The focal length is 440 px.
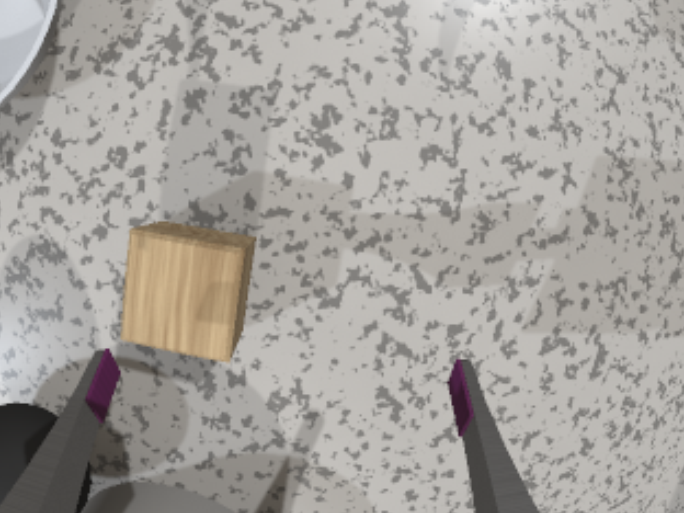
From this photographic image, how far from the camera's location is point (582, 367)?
177mm

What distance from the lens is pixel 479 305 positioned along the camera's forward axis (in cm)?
16.7

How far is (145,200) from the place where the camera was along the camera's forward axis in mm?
150

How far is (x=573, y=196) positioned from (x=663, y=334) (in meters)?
0.09

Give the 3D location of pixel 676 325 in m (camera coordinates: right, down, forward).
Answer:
(0.172, 0.039, 0.181)

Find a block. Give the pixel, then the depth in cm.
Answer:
(187, 288), 12.1 cm

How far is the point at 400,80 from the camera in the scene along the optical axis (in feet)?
0.50

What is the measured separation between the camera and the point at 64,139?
0.14 m

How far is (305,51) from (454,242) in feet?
0.29

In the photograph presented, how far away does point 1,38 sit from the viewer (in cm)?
12.9

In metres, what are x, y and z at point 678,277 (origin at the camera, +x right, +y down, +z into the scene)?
(0.169, 0.014, 0.177)

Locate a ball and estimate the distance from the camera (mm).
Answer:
(7, 452), 113 mm

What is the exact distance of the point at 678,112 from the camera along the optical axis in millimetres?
165

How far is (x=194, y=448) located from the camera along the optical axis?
0.17 meters
